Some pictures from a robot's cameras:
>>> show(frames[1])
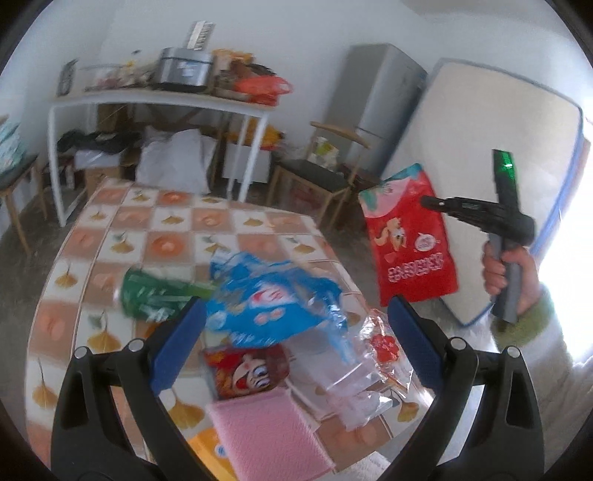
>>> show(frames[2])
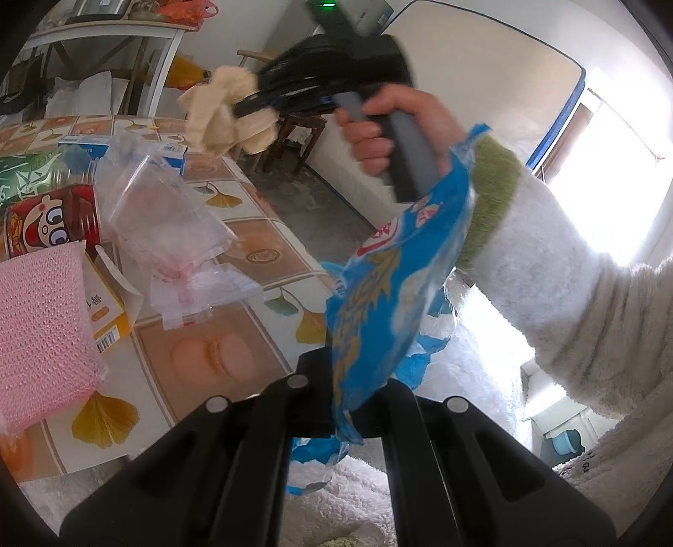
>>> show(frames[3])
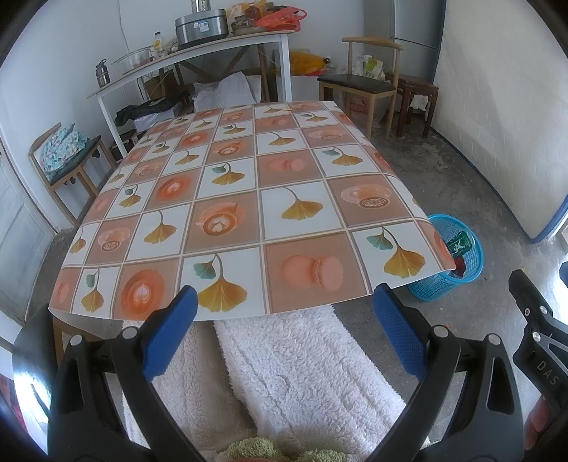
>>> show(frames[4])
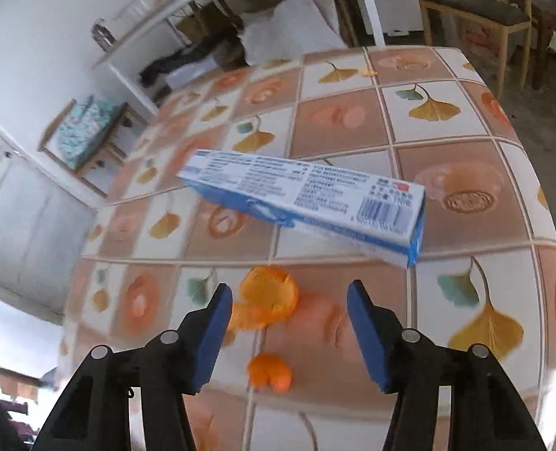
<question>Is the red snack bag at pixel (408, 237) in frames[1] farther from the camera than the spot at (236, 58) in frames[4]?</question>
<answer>no</answer>
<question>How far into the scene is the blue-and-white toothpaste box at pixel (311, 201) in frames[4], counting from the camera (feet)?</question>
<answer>0.5</answer>
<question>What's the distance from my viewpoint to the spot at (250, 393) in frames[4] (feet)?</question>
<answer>0.5</answer>
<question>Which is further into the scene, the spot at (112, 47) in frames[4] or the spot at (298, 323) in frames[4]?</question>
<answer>spot at (112, 47) in frames[4]</answer>
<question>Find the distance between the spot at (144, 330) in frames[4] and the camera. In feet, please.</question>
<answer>0.7</answer>
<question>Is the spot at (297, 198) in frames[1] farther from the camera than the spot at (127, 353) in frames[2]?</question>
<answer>yes</answer>
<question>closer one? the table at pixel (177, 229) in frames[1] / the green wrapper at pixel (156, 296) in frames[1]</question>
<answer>green wrapper</answer>
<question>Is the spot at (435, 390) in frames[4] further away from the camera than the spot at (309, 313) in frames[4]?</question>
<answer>no</answer>
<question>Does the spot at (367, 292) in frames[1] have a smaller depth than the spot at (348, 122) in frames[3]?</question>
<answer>no</answer>
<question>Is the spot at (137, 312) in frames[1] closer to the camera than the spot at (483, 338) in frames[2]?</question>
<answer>yes</answer>
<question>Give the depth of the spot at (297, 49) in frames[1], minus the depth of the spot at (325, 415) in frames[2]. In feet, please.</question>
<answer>5.3</answer>
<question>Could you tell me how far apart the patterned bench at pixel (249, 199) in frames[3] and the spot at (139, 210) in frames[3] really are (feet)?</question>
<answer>0.6</answer>
